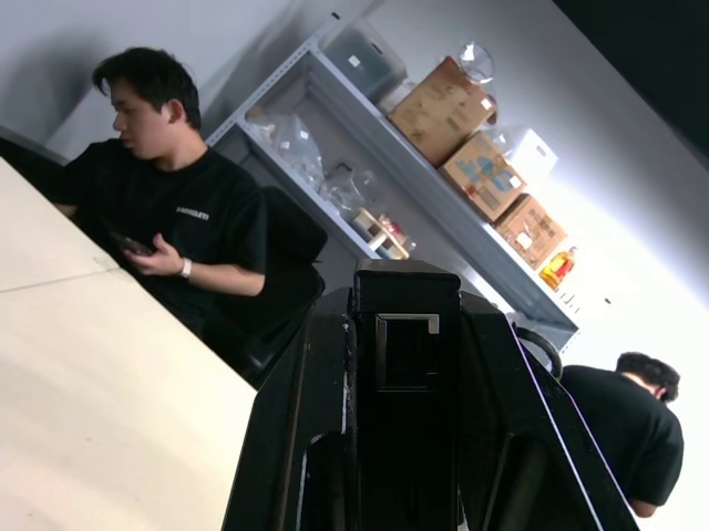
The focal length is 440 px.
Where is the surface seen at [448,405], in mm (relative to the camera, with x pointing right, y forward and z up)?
(17, 81, -26)

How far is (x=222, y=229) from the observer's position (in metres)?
1.093

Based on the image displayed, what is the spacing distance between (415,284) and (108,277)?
627 millimetres

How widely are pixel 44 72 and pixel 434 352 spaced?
129.3 cm

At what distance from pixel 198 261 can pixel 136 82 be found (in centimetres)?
42.5

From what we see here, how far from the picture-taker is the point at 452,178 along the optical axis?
5.459ft

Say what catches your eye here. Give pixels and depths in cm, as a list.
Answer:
- small black box (404, 366): 8.2 cm

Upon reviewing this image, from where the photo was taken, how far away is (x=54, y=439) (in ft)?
0.964

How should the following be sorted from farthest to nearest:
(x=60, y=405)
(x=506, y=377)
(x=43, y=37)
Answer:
1. (x=43, y=37)
2. (x=60, y=405)
3. (x=506, y=377)

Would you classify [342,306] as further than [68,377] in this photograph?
No

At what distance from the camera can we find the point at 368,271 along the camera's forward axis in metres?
0.086

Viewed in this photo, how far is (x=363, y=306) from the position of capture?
0.277ft

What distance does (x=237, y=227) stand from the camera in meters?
1.101

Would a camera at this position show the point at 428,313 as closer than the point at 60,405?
Yes

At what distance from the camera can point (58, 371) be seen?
1.167ft

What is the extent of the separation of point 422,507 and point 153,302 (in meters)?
0.678

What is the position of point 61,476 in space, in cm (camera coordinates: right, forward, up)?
(-18.6, 27.4, -13.3)

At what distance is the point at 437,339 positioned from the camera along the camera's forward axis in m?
0.083
